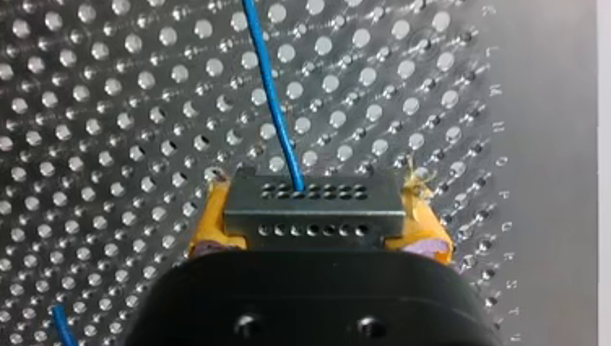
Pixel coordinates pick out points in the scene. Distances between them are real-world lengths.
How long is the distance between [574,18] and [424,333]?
223 mm

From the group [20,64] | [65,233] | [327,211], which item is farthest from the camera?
[65,233]

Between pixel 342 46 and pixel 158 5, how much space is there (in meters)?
0.098

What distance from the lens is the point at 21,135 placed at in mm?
295

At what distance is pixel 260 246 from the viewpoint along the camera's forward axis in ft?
0.398

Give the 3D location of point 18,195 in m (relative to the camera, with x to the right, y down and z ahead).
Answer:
(-0.181, 0.014, 0.311)

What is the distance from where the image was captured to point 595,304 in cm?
29.2

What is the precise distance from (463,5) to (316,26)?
0.074m

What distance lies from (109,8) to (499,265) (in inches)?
10.36

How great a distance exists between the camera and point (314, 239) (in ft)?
0.391

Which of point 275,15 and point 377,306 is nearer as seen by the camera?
point 377,306

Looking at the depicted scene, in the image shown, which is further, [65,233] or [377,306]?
[65,233]

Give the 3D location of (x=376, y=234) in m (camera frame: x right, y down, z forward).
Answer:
(0.017, 0.015, 0.118)

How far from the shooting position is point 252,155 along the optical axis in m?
0.283

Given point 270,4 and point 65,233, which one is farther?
point 65,233

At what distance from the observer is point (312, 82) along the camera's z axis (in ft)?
0.859

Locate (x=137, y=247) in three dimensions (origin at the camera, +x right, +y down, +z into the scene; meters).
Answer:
(-0.109, 0.048, 0.318)

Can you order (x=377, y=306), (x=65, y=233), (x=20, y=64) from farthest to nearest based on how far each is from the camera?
(x=65, y=233) > (x=20, y=64) > (x=377, y=306)

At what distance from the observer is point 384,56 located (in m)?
0.253

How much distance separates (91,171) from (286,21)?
0.493 ft

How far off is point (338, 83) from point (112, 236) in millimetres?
175

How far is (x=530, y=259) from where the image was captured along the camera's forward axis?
28.6 cm

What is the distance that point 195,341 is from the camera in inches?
2.76
